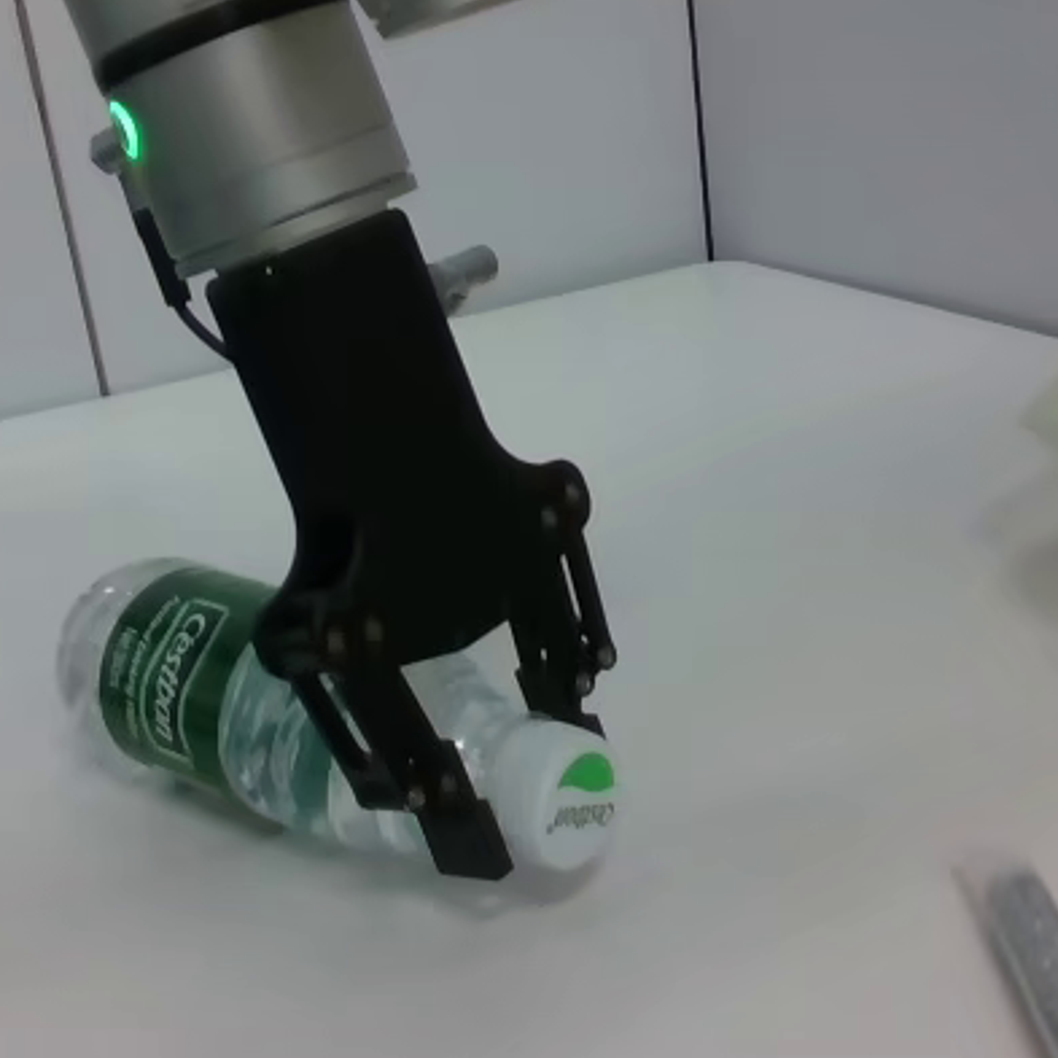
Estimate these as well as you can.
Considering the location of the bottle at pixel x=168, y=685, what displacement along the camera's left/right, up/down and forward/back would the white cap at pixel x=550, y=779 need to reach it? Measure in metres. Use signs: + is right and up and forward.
-0.095, 0.013, 0.061
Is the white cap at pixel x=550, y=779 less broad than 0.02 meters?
no
